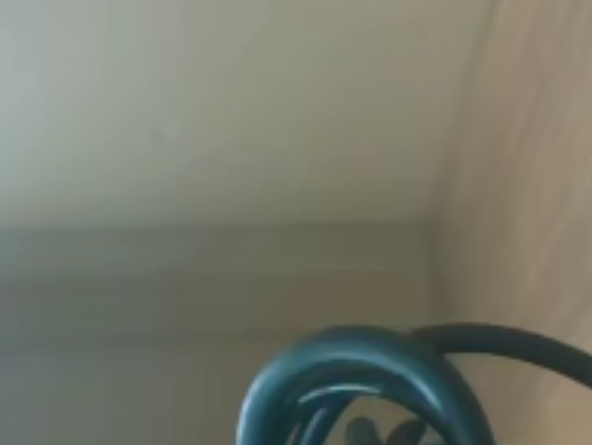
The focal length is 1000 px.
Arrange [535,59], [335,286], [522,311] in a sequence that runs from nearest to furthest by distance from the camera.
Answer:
[535,59]
[522,311]
[335,286]

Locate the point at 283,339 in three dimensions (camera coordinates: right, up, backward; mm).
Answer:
(-9, -111, -955)

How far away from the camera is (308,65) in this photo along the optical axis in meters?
0.77

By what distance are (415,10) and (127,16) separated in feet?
0.64

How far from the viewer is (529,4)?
24.25 inches

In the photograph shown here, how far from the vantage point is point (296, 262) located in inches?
38.67

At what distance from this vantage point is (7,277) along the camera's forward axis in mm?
994

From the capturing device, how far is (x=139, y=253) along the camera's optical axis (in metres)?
1.00

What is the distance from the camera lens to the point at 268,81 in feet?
2.57

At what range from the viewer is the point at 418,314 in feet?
3.14

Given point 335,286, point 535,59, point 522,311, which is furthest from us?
point 335,286

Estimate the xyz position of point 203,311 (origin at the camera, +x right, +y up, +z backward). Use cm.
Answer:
(-8.3, -8.6, -97.1)

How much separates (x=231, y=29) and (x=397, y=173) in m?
0.24

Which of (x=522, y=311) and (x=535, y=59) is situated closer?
(x=535, y=59)

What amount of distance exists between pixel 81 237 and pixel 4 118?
0.20 meters

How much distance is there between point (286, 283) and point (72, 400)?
0.22 metres

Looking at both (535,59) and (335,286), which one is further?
(335,286)

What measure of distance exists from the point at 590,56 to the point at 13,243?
656 mm

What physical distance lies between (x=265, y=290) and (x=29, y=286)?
0.22 m

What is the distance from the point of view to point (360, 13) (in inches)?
28.04

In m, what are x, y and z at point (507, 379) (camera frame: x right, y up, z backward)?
(0.151, -0.111, -0.693)

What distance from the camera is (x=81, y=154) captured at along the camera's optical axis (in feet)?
2.87
